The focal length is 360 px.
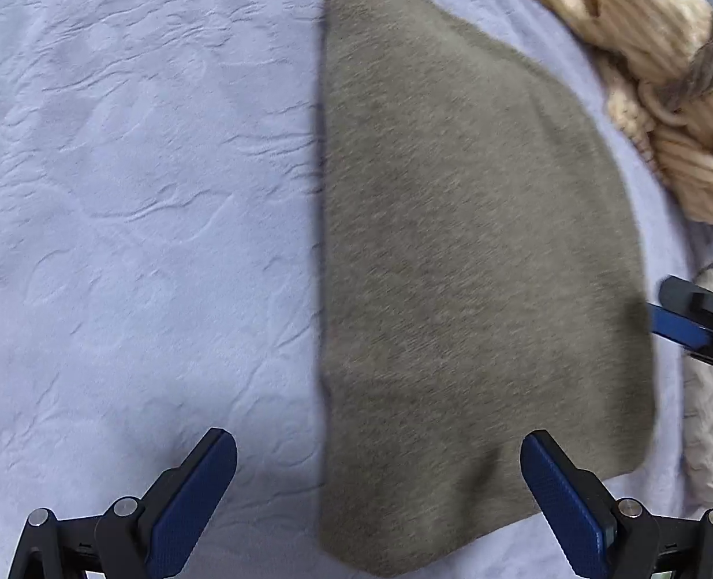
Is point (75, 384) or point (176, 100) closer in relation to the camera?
point (75, 384)

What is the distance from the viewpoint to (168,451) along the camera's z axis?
112 millimetres

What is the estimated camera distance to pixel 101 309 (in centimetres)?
11.3

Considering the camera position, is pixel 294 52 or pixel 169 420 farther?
pixel 294 52

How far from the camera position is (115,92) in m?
0.124

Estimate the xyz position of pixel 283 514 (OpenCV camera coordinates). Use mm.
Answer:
(-31, 88, 119)

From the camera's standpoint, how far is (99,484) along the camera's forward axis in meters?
0.101

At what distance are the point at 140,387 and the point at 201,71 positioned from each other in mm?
143

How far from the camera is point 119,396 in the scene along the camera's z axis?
111mm

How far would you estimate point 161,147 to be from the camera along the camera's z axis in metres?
0.127

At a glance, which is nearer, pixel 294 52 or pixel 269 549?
pixel 269 549

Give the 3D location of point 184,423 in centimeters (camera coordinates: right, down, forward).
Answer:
(-6.5, 4.8, 11.5)

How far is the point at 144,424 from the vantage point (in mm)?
111

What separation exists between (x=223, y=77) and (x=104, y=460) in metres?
0.174

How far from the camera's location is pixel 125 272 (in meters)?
0.117

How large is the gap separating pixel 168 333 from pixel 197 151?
75 millimetres

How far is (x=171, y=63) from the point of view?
13.2 cm

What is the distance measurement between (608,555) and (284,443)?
4.52 inches

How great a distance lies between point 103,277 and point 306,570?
14.8cm

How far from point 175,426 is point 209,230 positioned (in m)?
0.075

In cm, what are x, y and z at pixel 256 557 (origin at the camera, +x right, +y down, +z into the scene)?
(-4.3, 10.7, 11.0)
